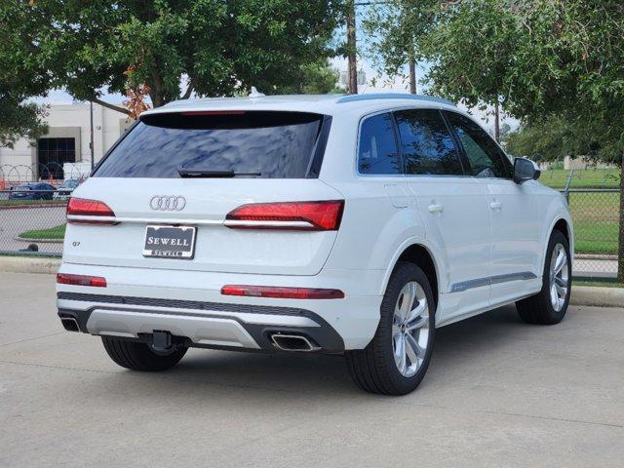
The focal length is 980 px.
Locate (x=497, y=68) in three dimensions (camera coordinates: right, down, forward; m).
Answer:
(2.05, -1.82, 10.83)

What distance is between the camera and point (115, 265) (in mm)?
5875

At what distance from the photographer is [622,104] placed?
34.6 feet

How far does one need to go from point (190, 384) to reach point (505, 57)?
5.70 meters

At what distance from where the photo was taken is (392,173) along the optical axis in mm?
6320

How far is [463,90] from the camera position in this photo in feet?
37.2

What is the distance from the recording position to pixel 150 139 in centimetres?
618

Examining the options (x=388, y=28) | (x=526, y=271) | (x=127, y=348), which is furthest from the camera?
(x=388, y=28)

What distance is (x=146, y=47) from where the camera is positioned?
1984 cm

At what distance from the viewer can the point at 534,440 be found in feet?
17.0

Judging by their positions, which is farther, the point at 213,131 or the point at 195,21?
the point at 195,21

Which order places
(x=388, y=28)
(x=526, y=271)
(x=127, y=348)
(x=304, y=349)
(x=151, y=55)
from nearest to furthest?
(x=304, y=349) < (x=127, y=348) < (x=526, y=271) < (x=388, y=28) < (x=151, y=55)

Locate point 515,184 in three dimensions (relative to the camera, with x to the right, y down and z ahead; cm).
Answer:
(169, -41, 816)

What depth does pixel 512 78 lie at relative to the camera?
10.4 m

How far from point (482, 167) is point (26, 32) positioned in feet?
53.4

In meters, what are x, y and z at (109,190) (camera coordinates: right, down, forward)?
(-1.23, -0.26, 5.96)

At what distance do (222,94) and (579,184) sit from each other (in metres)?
46.0

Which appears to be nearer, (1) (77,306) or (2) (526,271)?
(1) (77,306)

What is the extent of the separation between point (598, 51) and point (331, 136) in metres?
5.34

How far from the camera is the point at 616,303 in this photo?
1009cm

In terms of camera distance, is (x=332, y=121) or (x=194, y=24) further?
(x=194, y=24)

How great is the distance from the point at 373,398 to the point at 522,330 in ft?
9.98

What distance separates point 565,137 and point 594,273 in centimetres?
4718
